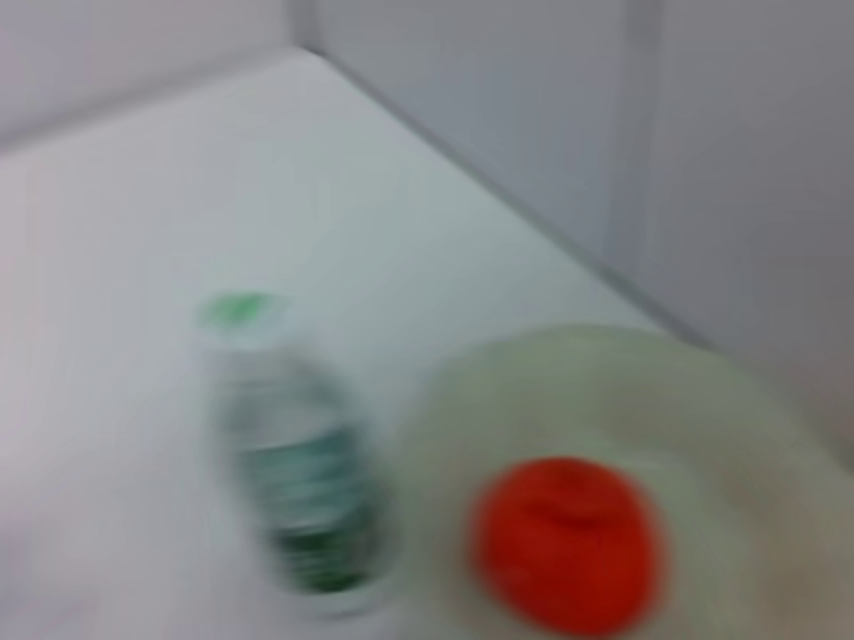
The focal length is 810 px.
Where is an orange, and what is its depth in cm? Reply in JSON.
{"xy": [567, 540], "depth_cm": 34.4}
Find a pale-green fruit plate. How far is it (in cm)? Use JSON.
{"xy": [747, 427], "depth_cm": 39.5}
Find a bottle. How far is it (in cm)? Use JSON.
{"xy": [300, 495], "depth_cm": 31.7}
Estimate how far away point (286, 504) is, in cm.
31.7
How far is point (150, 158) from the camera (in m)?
0.634
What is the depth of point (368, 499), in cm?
35.3
